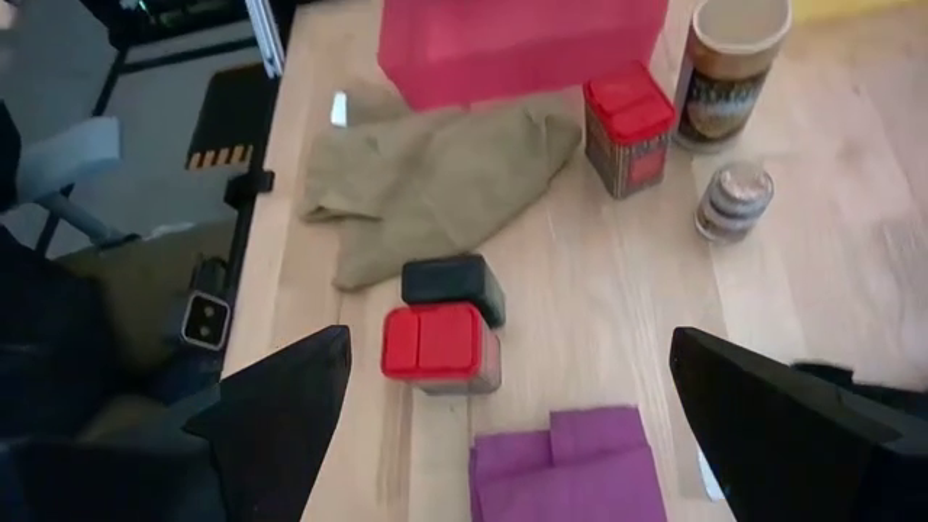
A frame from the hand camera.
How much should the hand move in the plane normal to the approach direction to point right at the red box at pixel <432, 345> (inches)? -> In the tool frame, pointing the fingers straight at the red box at pixel <432, 345> calls for a shift of 1.3 inches left and 3.8 inches down.
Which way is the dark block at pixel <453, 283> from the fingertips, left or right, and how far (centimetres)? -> Probably 2.0 centimetres left.
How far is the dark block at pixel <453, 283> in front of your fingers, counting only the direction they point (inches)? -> 7.4 inches more.
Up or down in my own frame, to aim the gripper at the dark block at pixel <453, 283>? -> To aim directly at the dark block at pixel <453, 283>, the end effector must shift, in its own frame, down.
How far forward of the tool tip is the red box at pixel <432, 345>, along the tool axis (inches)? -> The red box at pixel <432, 345> is 6.4 inches ahead.
